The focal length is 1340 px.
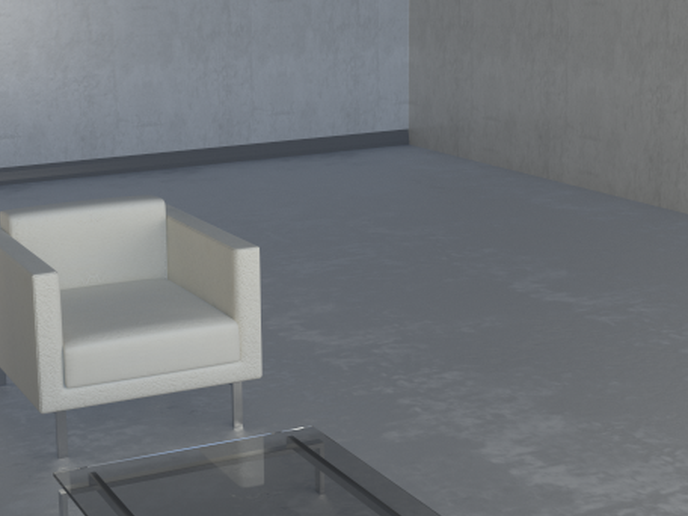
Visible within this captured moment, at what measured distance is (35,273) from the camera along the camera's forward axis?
391 cm

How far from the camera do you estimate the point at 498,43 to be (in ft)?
29.0

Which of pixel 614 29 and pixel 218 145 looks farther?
pixel 218 145

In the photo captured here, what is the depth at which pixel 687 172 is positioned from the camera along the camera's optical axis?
295 inches

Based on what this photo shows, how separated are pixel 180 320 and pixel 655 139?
13.8 ft

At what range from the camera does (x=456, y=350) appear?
516cm

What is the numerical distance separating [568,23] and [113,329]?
16.0ft

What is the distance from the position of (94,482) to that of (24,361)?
2.59 ft

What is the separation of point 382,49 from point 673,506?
630 cm

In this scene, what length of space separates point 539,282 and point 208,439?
2322 millimetres

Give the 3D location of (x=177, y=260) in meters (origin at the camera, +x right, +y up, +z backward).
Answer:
(-0.58, -0.01, -4.66)

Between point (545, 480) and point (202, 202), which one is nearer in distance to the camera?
point (545, 480)

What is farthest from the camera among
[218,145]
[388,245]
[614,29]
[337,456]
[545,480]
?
[218,145]

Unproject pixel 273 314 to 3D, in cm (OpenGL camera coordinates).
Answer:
(-30, -24, -562)

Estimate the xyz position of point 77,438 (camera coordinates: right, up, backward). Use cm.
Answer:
(-85, -58, -424)

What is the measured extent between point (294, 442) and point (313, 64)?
238 inches

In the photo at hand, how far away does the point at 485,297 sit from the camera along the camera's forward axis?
587 centimetres

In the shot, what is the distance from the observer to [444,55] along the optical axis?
9409mm

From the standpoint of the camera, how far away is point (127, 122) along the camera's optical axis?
8876 mm

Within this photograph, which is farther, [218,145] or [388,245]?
[218,145]

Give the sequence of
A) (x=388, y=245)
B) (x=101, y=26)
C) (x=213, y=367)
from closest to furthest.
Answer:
1. (x=213, y=367)
2. (x=388, y=245)
3. (x=101, y=26)

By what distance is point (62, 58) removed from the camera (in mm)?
8562

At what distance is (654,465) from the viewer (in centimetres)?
410
